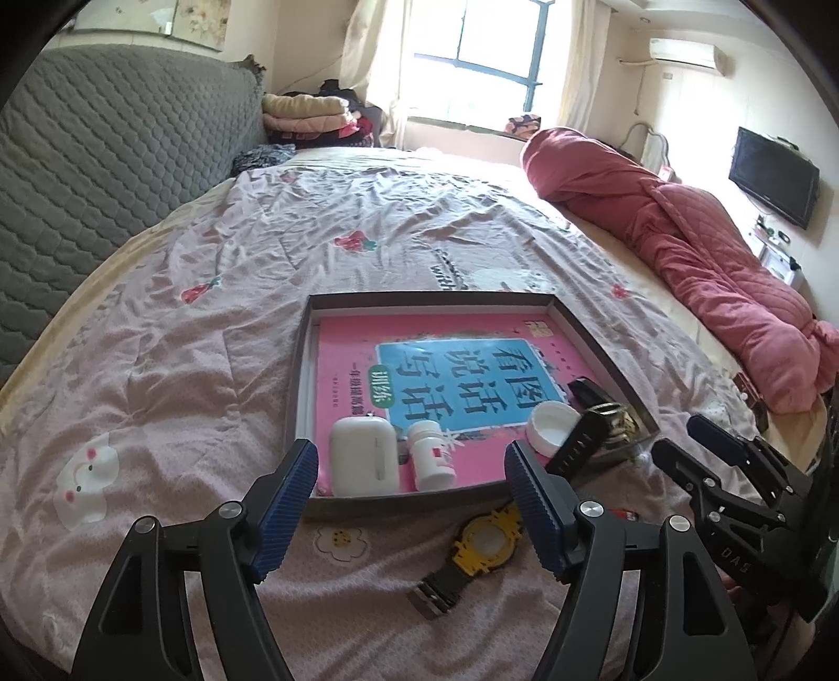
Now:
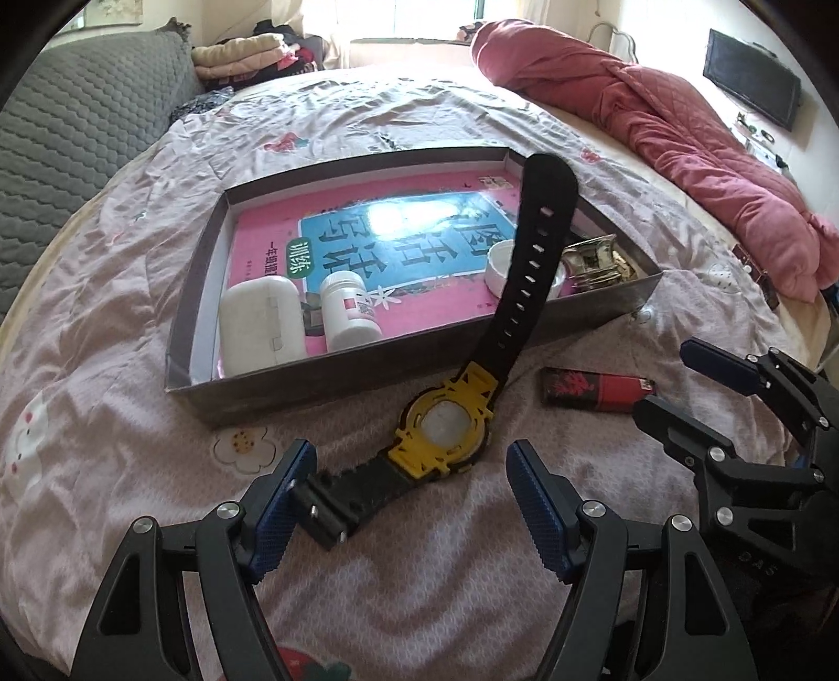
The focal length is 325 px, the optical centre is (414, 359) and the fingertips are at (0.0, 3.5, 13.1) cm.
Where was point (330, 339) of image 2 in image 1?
[420, 478]
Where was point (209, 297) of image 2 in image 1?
[302, 407]
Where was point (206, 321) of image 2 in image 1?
[302, 430]
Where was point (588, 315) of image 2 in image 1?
[597, 463]
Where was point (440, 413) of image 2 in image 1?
[486, 533]
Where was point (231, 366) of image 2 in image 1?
[342, 487]
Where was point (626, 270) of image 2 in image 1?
[632, 428]
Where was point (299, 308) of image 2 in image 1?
[396, 447]
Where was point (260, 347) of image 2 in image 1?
[368, 476]
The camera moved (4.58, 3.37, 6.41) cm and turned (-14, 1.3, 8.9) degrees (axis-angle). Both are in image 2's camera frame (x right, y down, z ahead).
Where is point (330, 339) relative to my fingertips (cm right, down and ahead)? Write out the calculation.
In image 1: (420, 478)
Lens distortion: small
Without the rotation = (420, 478) rotated by (14, -1.3, -8.9) degrees = (424, 392)
Disparity in x = 424 - 330 = 94 px
Pixels from centre = 424 - 414 = 10 px
Depth = (focal length * move right - pixels from centre * move ahead) / disparity = (325 * 4.58 - 10 * 6.41) / 94 = (1488.5 - 64.1) / 94 = 1424.4 / 94 = 15.2 cm
Right of the camera = (x - centre x) * depth / focal length = (330 - 414) * 15.2 / 325 = -3.9 cm
Down from the camera = (y - centre y) * depth / focal length = (339 - 359) * 15.2 / 325 = -0.9 cm
Offset = (right, down, depth) - fingertips = (-3.9, -0.9, 15.2) - (0.0, 3.5, 13.1) = (-3.9, -4.4, 2.1) cm
Would the fingertips close on that exact spot? no
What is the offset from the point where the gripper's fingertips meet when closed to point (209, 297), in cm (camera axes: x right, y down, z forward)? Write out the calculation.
In image 1: (302, 407)
Lens distortion: too large to triangulate
Depth by eye ≈ 18.3 cm
Right of the camera ≈ -13.7 cm
Down from the camera ≈ -4.1 cm
Offset = (right, down, depth) - fingertips = (-13.7, -4.1, 18.3) - (0.0, 3.5, 13.1) = (-13.7, -7.6, 5.2) cm
Would the fingertips close on that exact spot? no
